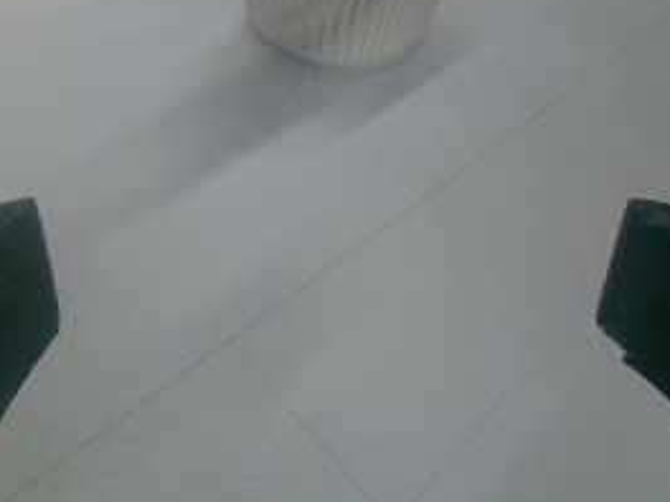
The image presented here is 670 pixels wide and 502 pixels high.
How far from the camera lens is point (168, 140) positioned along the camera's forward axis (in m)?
0.277

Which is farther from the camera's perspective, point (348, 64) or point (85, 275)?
point (348, 64)

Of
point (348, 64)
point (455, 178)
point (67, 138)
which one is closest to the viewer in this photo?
point (67, 138)

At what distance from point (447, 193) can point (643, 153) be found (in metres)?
0.140

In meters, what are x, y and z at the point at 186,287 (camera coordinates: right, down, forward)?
(-0.064, 0.016, 0.233)

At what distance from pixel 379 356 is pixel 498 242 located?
9.5cm

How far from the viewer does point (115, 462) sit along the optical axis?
0.617 feet

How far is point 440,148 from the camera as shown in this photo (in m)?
0.314

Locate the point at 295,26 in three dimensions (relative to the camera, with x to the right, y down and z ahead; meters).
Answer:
(-0.023, -0.124, 0.309)

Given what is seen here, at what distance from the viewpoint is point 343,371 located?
228 millimetres

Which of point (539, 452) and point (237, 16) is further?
point (237, 16)

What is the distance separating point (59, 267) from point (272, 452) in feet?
0.388

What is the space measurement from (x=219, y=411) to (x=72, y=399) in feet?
0.181

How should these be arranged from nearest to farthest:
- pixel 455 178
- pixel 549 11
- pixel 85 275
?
1. pixel 85 275
2. pixel 455 178
3. pixel 549 11

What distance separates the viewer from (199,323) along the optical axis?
0.740ft

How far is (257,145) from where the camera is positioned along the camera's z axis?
0.287 metres

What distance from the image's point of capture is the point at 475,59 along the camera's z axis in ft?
1.205

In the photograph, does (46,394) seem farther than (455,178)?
No

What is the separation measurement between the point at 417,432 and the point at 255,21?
0.247 m

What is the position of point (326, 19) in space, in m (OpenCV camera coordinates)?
(-0.005, -0.124, 0.298)

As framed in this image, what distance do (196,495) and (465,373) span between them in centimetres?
12.1

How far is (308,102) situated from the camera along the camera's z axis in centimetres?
31.3

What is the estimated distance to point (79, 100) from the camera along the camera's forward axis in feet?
0.917
